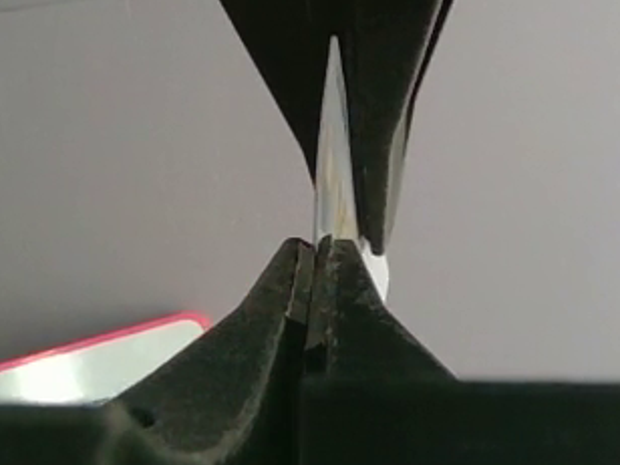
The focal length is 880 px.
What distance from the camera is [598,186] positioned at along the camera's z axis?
0.733 m

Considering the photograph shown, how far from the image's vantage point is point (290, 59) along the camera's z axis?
187 mm

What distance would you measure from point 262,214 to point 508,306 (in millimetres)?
224

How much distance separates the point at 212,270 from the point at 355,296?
0.652 meters

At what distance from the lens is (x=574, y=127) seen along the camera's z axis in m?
0.727

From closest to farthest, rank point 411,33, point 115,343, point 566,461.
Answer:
point 566,461, point 411,33, point 115,343

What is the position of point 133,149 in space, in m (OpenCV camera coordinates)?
(-0.147, -0.071, 0.744)

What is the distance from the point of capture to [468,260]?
0.741 m

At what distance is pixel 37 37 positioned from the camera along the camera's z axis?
28.81 inches

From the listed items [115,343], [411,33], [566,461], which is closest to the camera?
[566,461]

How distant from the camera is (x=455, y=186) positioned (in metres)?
0.734

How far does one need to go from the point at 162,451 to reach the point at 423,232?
0.700m

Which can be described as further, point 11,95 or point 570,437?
point 11,95

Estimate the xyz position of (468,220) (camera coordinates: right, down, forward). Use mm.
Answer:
(135, -11, 737)

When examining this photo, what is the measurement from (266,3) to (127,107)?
0.579m

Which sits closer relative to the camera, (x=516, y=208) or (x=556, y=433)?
(x=556, y=433)

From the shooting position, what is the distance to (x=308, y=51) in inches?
7.31

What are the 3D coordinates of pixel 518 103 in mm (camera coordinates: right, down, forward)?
(177, -109, 726)

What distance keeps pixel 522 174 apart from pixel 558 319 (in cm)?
12.8

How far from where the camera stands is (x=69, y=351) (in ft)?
2.255

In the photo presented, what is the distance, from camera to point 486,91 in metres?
0.725
